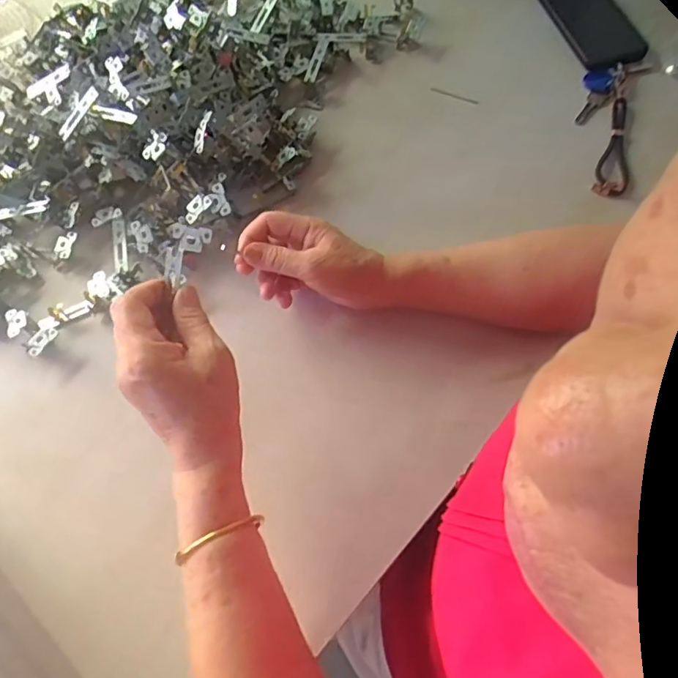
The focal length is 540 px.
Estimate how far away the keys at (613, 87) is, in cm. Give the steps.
Endpoints: (573, 123), (653, 64)
True size ≈ 11.5 cm
Size in pixels = √((653 − 573)² + (123 − 64)²) = 99 px
Depth = focal length × true size ÷ size in pixels = 540 × 11.5 ÷ 99 = 62.7 cm
